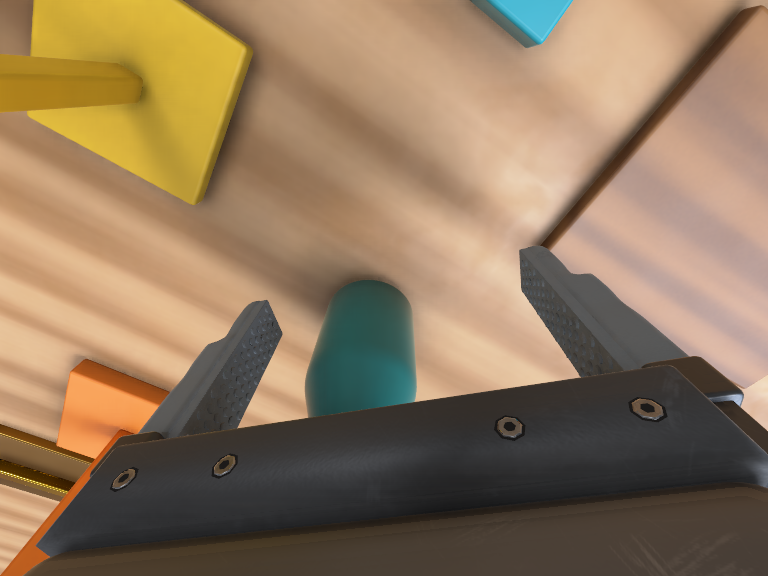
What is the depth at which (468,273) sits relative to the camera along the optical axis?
0.202 m

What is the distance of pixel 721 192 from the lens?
0.163 meters

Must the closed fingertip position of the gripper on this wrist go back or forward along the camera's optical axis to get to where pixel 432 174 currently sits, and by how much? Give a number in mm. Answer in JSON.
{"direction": "forward", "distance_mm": 21}

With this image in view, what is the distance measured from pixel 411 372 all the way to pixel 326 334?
45mm

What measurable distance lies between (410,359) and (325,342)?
41 millimetres

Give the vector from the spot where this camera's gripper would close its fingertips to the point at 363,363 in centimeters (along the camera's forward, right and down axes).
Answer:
(-0.8, -1.2, 2.9)

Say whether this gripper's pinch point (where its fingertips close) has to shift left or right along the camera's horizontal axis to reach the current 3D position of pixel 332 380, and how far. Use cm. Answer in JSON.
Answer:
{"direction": "left", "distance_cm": 2.5}

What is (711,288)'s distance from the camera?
189 millimetres

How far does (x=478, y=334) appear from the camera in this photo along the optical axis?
22.4 cm

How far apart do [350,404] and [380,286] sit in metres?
0.079

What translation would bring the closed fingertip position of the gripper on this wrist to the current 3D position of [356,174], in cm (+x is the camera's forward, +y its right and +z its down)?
(2.3, -1.8, -6.1)

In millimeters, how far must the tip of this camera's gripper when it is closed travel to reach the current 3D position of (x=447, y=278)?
62

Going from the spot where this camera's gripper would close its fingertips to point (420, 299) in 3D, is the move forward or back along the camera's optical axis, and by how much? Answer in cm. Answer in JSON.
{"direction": "forward", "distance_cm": 6.0}

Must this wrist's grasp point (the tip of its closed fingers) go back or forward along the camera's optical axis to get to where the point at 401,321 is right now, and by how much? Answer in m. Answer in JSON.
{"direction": "forward", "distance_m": 0.027}

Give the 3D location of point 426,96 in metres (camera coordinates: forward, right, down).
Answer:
(0.157, 0.019, -0.087)

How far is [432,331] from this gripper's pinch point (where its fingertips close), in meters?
0.081

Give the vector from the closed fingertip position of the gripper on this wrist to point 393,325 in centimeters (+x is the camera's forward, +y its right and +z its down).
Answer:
(1.9, 0.1, 1.6)

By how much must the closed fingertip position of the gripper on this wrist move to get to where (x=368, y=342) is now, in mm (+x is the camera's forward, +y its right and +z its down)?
(1, -10, 21)

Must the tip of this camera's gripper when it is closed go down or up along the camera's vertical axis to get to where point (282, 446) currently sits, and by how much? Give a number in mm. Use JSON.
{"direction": "down", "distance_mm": 26}

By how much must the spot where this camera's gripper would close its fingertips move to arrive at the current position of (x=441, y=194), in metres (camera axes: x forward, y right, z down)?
(0.026, 0.026, -0.052)
